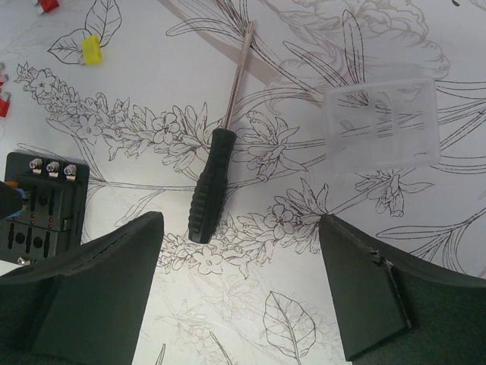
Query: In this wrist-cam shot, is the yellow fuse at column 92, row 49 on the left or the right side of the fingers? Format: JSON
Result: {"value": "left"}
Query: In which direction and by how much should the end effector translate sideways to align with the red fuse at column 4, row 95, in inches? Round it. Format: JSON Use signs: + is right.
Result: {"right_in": -7}
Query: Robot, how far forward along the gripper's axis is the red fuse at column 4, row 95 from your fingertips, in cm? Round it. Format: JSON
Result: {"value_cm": 12}
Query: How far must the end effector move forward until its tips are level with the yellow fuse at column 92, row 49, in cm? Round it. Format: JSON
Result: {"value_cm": 13}
